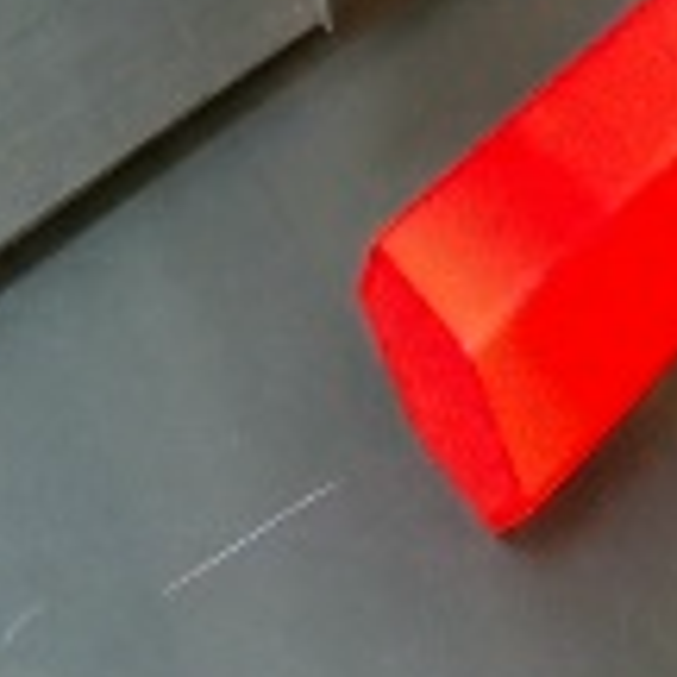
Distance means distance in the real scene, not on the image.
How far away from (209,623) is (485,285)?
0.06 metres

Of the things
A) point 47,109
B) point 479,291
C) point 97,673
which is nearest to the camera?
point 479,291

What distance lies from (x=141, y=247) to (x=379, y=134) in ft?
0.16

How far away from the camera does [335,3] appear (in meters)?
0.17

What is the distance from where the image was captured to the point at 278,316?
18.3cm

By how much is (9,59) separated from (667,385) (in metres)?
0.13

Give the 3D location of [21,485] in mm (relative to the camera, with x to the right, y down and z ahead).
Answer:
(-53, 19, 178)

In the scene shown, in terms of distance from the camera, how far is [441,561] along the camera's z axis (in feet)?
0.50

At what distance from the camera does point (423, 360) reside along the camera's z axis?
0.14m

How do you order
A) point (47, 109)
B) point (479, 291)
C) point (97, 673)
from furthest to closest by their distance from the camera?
point (47, 109) > point (97, 673) > point (479, 291)

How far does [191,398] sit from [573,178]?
0.253 feet

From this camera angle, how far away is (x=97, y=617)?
0.16 metres

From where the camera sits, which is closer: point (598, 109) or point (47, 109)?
point (598, 109)

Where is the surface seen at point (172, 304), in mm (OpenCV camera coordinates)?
(-30, -5, 190)

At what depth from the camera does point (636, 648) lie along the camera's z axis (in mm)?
138

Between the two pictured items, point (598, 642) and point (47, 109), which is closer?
point (598, 642)

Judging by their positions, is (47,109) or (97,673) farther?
(47,109)

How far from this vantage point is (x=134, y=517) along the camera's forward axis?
0.556ft

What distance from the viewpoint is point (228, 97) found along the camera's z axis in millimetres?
215

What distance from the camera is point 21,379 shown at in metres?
0.19

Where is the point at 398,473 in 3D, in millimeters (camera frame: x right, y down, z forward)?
(10, 17, 162)

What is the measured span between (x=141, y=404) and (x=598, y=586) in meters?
0.08

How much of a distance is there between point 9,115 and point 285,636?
0.09 m
